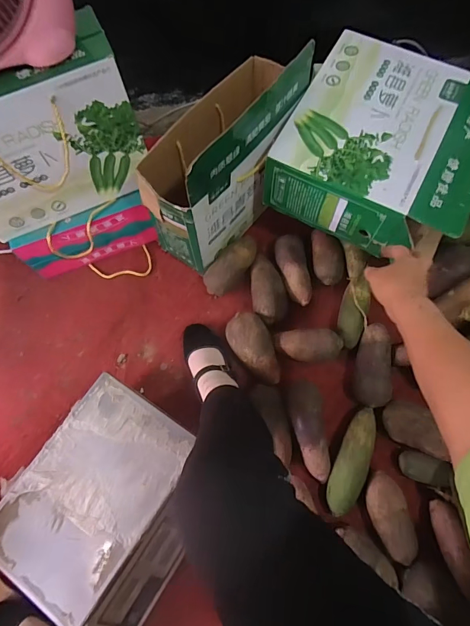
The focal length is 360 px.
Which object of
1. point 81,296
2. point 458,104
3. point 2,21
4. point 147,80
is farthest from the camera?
point 147,80

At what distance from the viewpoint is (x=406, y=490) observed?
26.57 inches

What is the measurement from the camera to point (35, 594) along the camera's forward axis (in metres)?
0.56

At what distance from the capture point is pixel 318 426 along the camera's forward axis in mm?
671

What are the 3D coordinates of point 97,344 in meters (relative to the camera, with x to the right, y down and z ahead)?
(-0.307, 0.071, 0.817)

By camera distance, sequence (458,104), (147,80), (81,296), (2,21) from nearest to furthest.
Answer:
(2,21) < (458,104) < (81,296) < (147,80)

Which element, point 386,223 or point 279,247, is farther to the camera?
point 279,247

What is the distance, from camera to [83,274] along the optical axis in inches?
34.57

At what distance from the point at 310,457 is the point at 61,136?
71.2 centimetres

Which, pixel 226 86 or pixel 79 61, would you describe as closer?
pixel 79 61

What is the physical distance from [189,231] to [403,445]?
1.870 feet

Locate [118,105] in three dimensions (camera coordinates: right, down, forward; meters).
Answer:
(-0.199, -0.355, 0.624)

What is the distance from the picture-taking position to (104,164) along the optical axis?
2.308 ft

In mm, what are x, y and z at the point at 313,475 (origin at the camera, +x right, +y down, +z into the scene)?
(146, 303, 679)

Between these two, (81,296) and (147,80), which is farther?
(147,80)

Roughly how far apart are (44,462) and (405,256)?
26.45 inches

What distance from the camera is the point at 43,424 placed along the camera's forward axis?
75.5cm

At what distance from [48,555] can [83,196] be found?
0.65m

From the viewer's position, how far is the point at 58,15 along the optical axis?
0.52 m

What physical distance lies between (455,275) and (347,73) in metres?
0.45

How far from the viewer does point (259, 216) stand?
0.90 m

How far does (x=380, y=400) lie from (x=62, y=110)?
29.74 inches

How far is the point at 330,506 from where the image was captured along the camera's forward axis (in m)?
0.66
